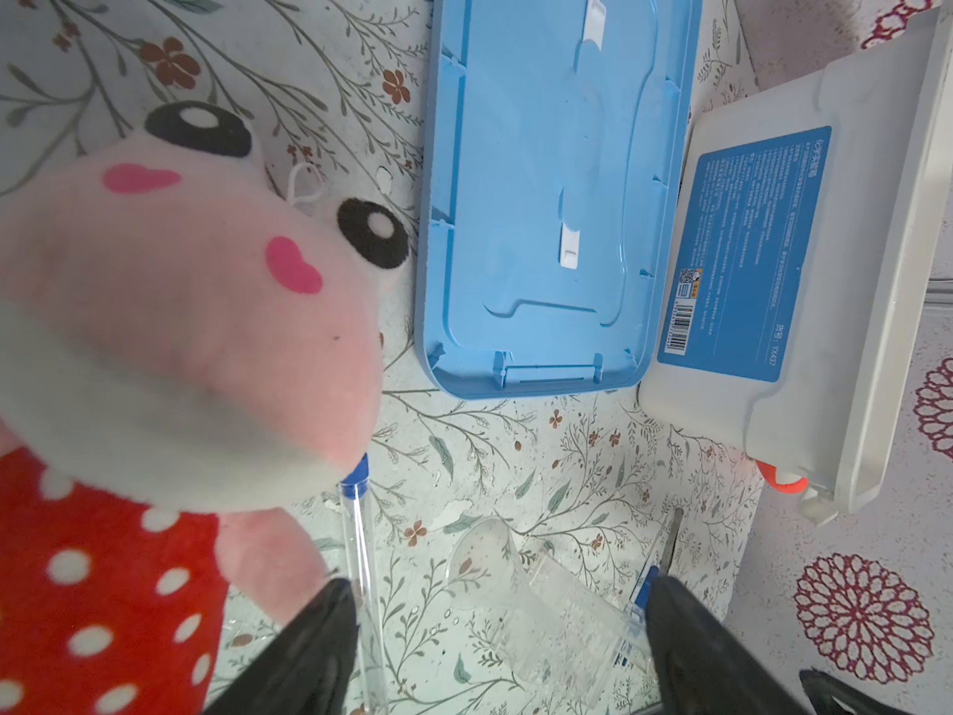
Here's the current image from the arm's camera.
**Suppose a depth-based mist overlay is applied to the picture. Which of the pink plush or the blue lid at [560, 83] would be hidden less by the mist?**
the pink plush

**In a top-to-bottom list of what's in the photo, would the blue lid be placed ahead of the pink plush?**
yes

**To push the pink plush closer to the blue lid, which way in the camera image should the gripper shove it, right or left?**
right

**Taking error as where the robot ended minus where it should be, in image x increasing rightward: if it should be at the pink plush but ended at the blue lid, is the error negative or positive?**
positive

